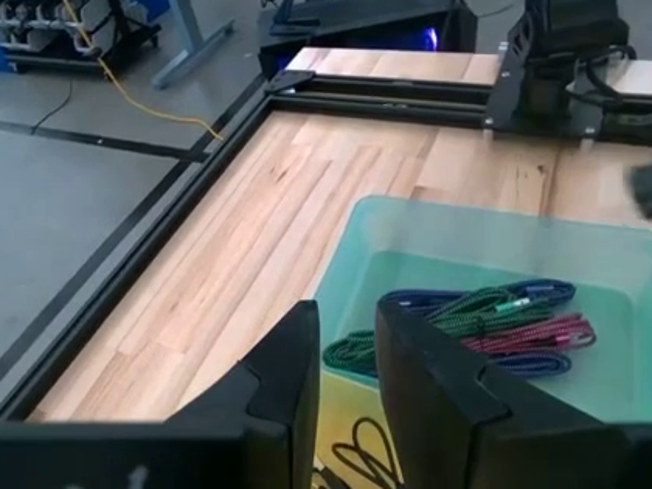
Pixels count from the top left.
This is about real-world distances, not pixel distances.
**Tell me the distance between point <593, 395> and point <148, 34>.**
around 3297 mm

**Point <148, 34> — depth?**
around 3060 mm

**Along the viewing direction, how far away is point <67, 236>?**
around 1976 mm

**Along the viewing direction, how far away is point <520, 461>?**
around 50 mm

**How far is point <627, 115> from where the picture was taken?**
around 578 mm

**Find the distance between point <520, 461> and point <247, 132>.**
around 687 mm

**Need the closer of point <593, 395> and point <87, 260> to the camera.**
point <593, 395>

